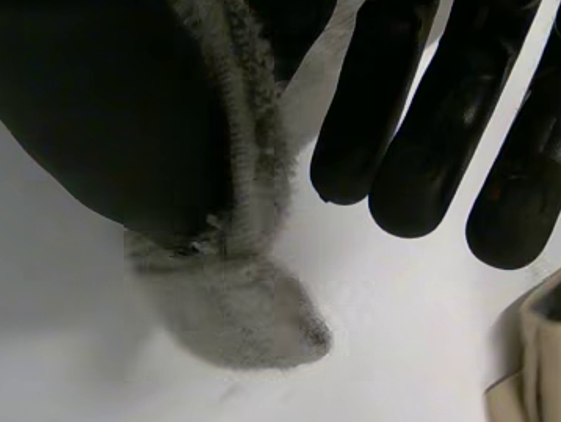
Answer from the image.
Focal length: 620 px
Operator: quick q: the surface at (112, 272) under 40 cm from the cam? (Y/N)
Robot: Y
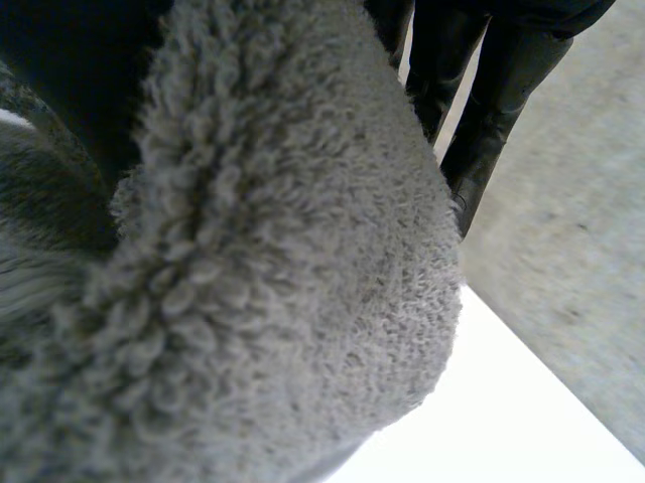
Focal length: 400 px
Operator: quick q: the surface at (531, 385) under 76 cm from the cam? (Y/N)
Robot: Y
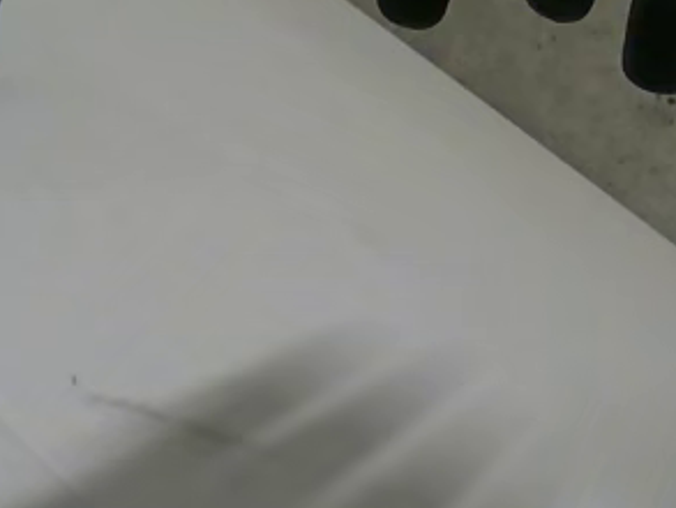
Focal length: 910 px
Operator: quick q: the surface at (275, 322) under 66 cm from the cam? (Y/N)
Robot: Y
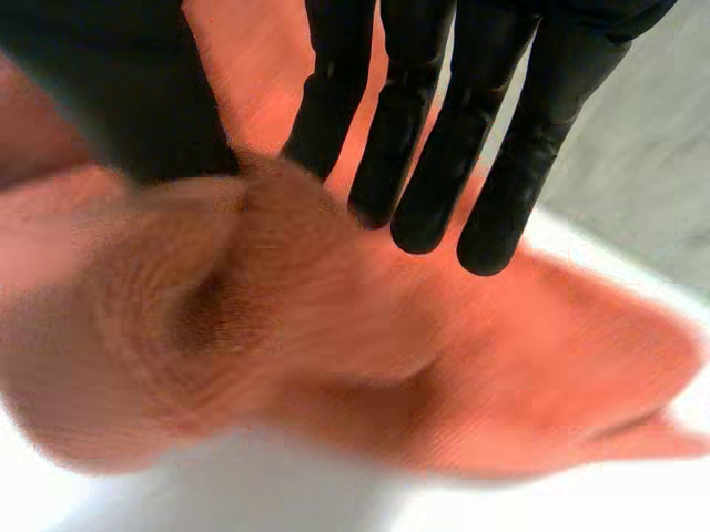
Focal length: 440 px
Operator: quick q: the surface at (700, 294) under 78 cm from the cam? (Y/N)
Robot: Y
